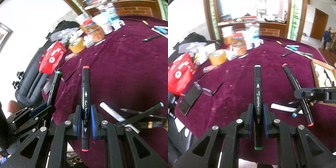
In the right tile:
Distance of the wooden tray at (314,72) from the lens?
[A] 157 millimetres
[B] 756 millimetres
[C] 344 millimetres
C
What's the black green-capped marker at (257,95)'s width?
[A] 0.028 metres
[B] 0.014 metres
B
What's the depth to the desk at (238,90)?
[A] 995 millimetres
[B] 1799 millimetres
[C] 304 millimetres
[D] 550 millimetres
C
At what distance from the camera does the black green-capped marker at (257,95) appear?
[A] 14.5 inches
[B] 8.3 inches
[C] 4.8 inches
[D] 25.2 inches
C
